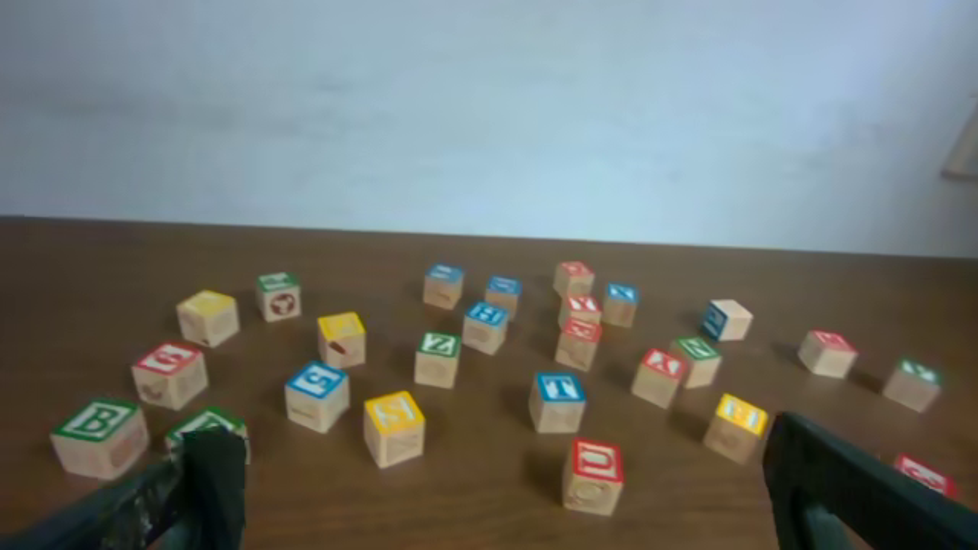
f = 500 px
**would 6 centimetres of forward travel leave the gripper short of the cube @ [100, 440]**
yes

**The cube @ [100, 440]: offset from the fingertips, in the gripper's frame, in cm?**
left: 21.1, down: 12.5 and forward: 12.8

